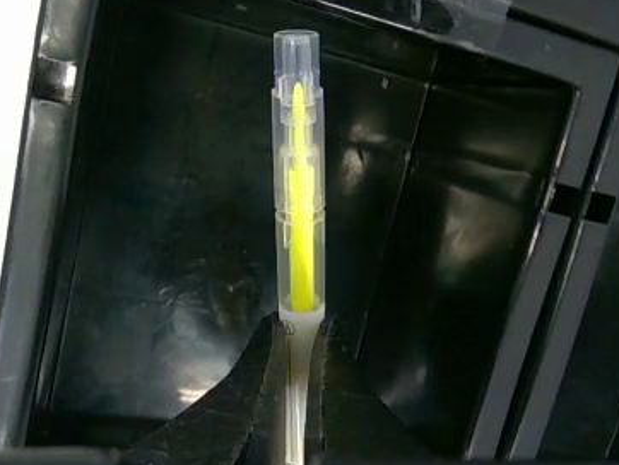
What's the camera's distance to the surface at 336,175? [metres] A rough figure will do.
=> 0.22
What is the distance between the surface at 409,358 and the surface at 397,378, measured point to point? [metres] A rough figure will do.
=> 0.01
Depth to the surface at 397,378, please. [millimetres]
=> 209
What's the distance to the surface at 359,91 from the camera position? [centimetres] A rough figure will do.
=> 21
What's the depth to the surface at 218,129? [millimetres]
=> 206
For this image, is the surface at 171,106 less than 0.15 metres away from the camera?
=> No
